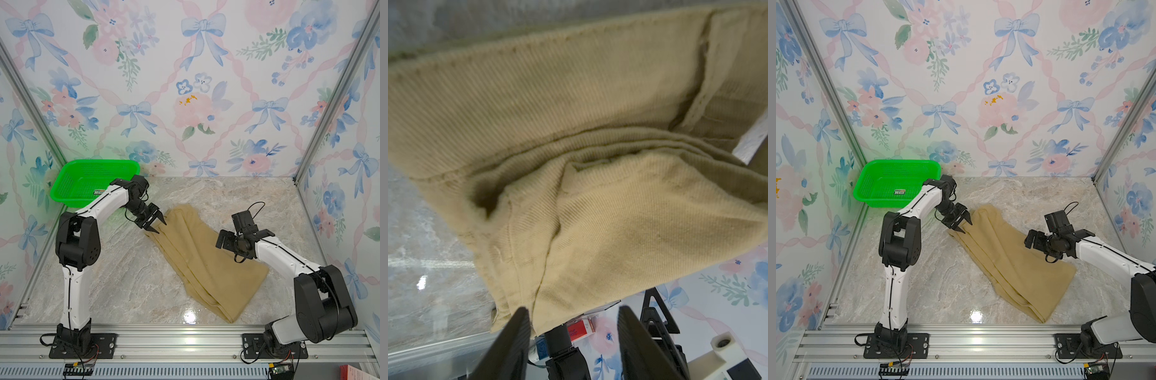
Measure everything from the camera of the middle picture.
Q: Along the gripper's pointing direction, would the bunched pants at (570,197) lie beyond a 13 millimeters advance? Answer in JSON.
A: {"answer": true}
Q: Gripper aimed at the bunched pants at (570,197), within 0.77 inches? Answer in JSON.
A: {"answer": false}
